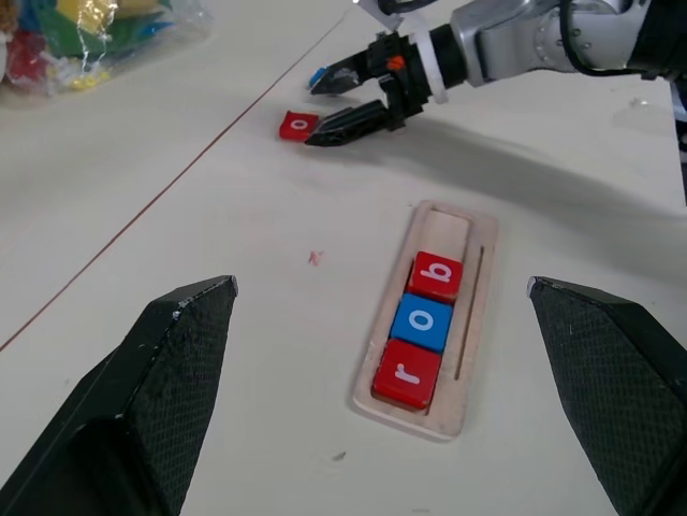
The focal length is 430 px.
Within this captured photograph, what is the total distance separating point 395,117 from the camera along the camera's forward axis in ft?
1.112

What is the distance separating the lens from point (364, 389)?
0.227m

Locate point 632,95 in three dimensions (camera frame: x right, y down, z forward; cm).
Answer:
(30.5, -17.5, 44.0)

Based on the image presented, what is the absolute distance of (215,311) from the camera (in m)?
0.089

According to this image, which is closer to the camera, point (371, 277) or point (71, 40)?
point (371, 277)

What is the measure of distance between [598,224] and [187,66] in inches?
15.36

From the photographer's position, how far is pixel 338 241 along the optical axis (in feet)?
0.950

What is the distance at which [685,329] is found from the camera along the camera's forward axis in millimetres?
265

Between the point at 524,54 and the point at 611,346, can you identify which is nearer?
the point at 611,346

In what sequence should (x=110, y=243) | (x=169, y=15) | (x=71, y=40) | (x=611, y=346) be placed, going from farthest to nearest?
(x=169, y=15) > (x=71, y=40) > (x=110, y=243) > (x=611, y=346)

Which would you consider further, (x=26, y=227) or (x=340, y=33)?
(x=340, y=33)

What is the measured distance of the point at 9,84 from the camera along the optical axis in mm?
364

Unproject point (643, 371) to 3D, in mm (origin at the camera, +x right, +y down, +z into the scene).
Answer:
(46, 17, 64)

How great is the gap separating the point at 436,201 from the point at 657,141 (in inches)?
9.78

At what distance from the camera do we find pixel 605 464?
0.243 feet

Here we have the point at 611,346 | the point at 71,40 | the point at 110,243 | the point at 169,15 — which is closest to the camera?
the point at 611,346

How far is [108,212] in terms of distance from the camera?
0.949ft

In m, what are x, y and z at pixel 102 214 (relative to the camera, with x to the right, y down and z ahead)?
(-0.165, -0.032, 0.287)

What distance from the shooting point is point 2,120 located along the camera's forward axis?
339mm

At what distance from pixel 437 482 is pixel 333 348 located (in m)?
0.086

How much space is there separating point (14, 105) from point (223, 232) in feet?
0.771

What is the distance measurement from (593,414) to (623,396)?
0.035ft

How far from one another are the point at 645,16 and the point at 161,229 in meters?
0.332
